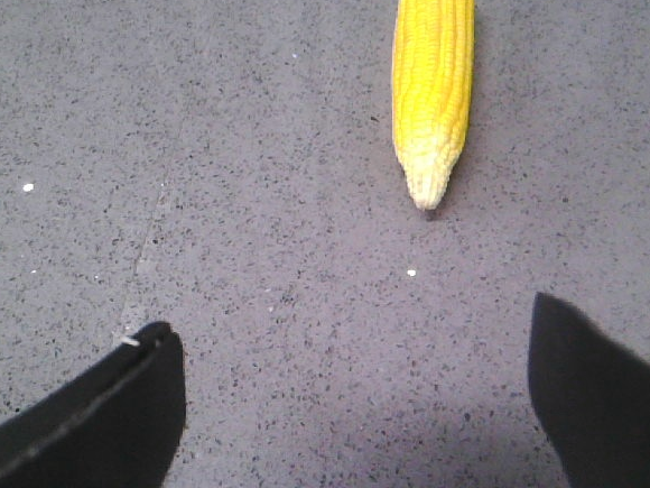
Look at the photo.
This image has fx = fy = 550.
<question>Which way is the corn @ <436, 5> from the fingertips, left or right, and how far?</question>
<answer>4.9 centimeters right</answer>
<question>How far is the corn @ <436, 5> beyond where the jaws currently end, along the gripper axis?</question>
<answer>26.9 centimeters</answer>
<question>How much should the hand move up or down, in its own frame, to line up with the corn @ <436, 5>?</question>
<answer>6.7 centimeters up</answer>
